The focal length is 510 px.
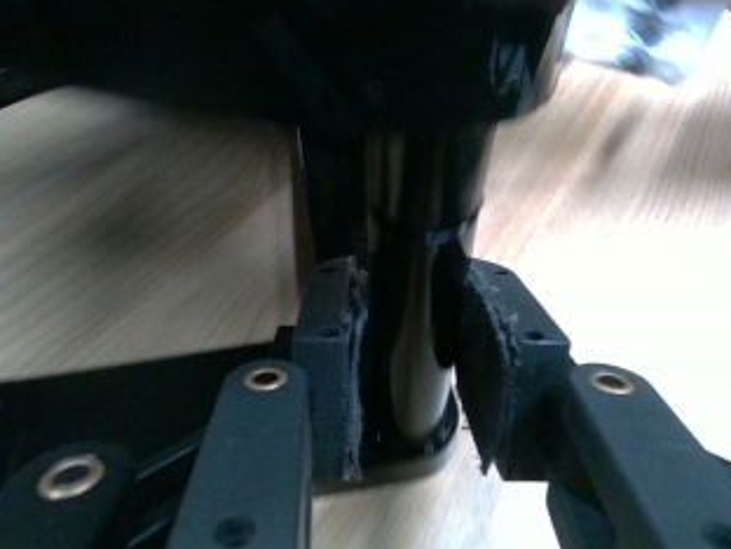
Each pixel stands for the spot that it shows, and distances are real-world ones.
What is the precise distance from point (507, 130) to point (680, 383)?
128 millimetres

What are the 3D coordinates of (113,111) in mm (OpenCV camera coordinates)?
(-119, -77, 237)

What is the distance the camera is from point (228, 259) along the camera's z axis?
0.173 m

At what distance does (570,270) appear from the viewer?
6.69 inches

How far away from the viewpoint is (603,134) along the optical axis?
222mm

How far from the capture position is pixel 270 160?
20.9 cm

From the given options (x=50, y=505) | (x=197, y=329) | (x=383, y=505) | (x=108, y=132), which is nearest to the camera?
(x=50, y=505)

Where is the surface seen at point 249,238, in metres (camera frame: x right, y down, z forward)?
(-0.041, -0.013, 0.179)

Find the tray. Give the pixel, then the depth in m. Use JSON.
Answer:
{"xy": [214, 45], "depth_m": 0.053}

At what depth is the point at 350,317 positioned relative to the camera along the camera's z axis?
0.080 meters

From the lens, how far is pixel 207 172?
0.205m

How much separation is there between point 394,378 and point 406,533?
0.049 meters

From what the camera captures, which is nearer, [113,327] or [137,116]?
[113,327]

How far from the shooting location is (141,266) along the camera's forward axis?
0.171m

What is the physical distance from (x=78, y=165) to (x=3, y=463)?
0.474ft

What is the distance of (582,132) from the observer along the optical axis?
0.731 ft

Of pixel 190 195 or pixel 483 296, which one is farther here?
pixel 190 195

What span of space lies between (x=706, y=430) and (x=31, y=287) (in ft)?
0.671
